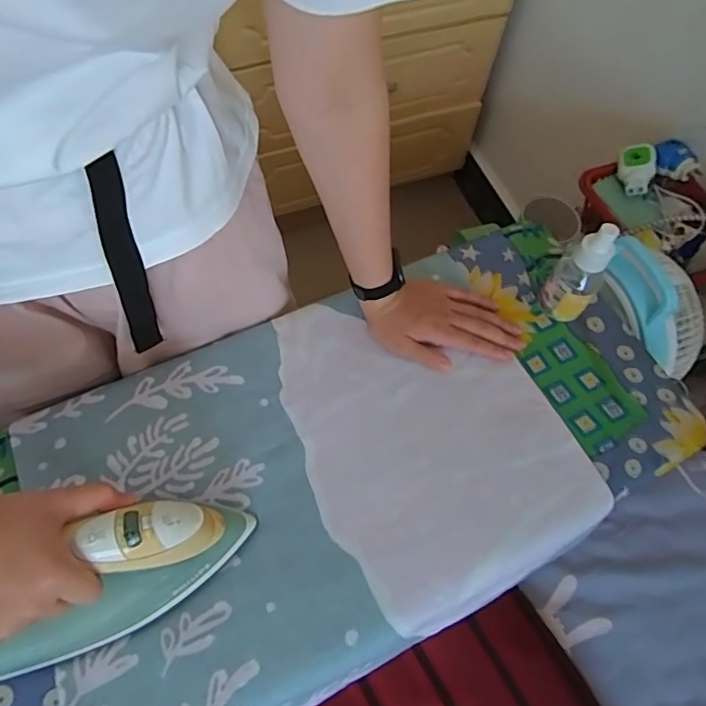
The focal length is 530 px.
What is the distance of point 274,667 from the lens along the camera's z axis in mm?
401

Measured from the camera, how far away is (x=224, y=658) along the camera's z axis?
40.3 centimetres

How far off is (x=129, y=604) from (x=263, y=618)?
10.0 cm

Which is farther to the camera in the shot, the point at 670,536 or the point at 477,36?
the point at 477,36

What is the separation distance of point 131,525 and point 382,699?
34.5 centimetres

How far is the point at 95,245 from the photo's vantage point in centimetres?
37.1

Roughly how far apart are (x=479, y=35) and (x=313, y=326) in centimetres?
88.6

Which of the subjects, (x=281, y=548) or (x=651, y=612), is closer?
(x=281, y=548)

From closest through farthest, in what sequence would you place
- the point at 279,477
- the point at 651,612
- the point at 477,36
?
the point at 279,477 < the point at 651,612 < the point at 477,36

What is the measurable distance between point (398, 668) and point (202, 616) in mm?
234

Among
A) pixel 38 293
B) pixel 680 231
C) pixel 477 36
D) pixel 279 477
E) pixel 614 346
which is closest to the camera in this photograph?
pixel 38 293

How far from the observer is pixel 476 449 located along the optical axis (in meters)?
0.483

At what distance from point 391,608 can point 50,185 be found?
39.0 centimetres

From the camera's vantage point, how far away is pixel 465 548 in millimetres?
443

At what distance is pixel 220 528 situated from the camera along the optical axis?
0.407 metres

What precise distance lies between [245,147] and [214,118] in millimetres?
52

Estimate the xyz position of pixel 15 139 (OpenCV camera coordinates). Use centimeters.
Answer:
(-18.1, -11.4, 28.4)

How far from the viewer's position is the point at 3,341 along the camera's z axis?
1.405ft

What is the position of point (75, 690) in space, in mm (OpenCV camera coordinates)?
(-204, 248, 391)

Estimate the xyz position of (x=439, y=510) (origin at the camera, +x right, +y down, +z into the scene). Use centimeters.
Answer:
(7.5, 13.7, 46.0)

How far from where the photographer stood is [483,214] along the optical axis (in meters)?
1.459

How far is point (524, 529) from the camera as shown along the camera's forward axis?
0.445 metres

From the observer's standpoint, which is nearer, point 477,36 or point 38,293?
point 38,293
